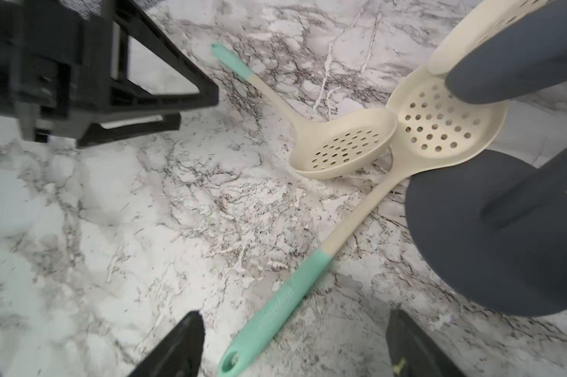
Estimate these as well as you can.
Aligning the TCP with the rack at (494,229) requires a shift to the right.
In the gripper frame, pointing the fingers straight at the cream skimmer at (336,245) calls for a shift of 3.1 cm to the right and 4.9 cm down.
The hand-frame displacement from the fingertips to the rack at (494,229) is 16.6 cm to the right, 4.2 cm down and 11.6 cm forward.
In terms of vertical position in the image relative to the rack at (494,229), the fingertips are further down.
